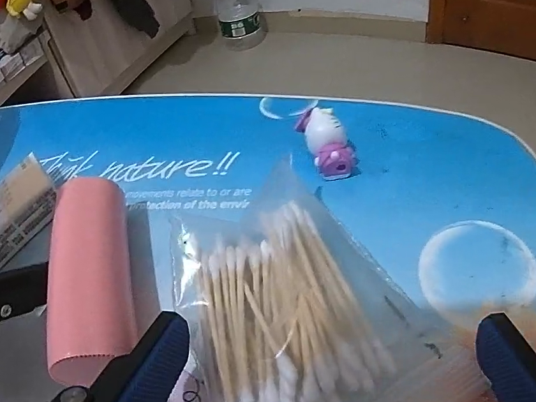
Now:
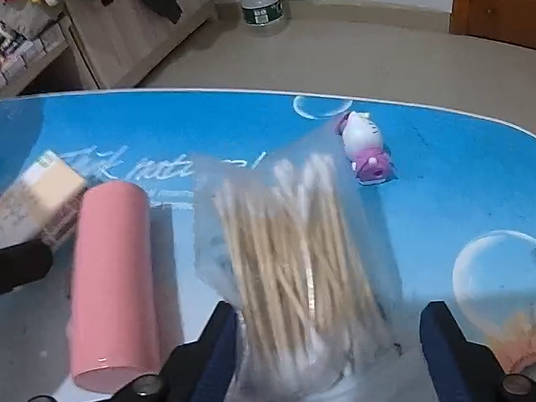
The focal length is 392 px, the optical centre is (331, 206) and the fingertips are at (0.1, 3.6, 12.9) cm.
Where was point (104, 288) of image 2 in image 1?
[78, 279]
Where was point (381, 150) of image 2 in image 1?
[343, 145]
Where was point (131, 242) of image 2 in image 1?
[108, 235]
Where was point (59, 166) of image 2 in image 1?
[34, 169]
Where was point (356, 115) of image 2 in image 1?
[319, 111]
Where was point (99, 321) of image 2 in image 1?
[75, 312]
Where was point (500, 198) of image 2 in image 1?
[468, 190]
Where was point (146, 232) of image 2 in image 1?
[122, 226]
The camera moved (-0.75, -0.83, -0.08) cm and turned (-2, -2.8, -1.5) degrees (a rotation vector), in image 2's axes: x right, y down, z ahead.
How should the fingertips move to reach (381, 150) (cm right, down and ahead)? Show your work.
Match in image 1: (343, 145)
Lens distortion: small
Corrected for the turn = (343, 145) rotated by (2, 2.8, 1.5) degrees = (364, 131)
Disparity in y = 131 - 150 = -19 px
Pixels from centre = 131 - 206 = -75 px
Depth = (focal length × move down - pixels from centre × move ahead) / disparity = (392 × (-0.83) - (-75) × (-0.08)) / (-19) = (-325.36 - 6) / (-19) = -331.36 / (-19) = 17.4 cm
Right of the camera = (x - centre x) × depth / focal length = (381 - 331) × 17.4 / 392 = 2.2 cm
Down from the camera = (y - centre y) × depth / focal length = (150 - 206) × 17.4 / 392 = -2.5 cm
From the fingertips = (right, down, depth) - fingertips = (2.2, -2.5, 17.4) - (0.1, 3.6, 12.9) = (2.1, -6.1, 4.5) cm
If I closed now, would that point be between the fingertips? no
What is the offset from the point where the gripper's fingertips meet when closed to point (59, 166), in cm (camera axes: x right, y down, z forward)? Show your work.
Match in image 1: (34, 169)
Lens distortion: too large to triangulate
Estimated depth ≈ 16.7 cm
Right of the camera ≈ -14.1 cm
Down from the camera ≈ -2.1 cm
From the fingertips = (right, down, depth) - fingertips = (-14.1, -2.1, 16.7) - (0.1, 3.6, 12.9) = (-14.2, -5.7, 3.8) cm
If I closed now, would that point be between the fingertips? no
